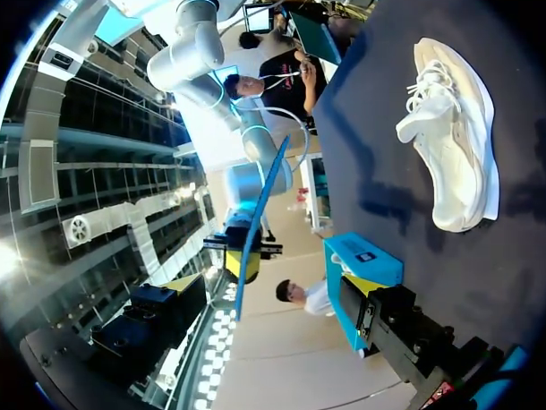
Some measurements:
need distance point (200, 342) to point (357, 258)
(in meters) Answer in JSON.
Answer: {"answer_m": 6.30}
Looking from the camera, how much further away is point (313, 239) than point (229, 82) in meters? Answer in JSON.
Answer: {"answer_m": 1.68}
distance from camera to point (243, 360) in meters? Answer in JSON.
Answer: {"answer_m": 1.51}
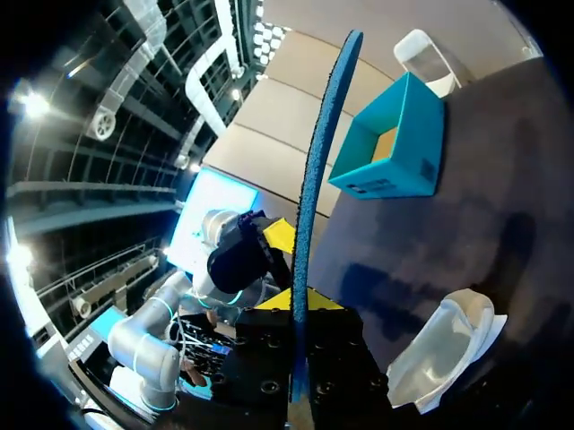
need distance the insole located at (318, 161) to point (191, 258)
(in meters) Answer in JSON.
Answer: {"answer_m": 1.94}
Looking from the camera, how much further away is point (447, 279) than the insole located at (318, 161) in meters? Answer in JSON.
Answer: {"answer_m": 0.16}
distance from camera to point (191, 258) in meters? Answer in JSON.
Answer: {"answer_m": 1.63}
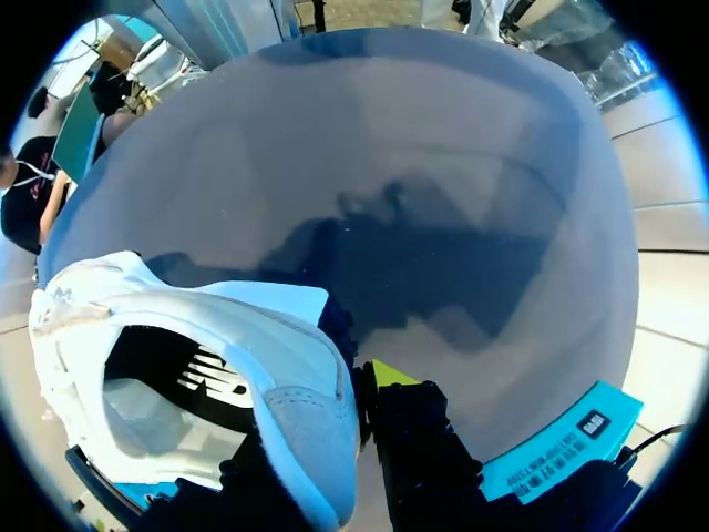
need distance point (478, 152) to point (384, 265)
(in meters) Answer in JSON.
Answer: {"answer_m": 0.16}
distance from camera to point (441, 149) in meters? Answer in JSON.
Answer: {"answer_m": 0.20}
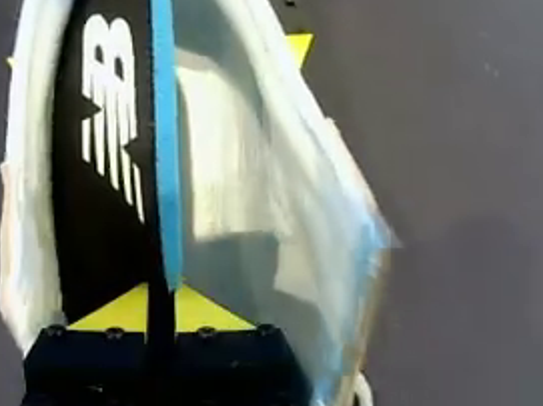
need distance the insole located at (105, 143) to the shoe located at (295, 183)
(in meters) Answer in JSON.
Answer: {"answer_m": 0.05}
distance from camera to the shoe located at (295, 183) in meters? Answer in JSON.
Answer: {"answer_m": 0.11}
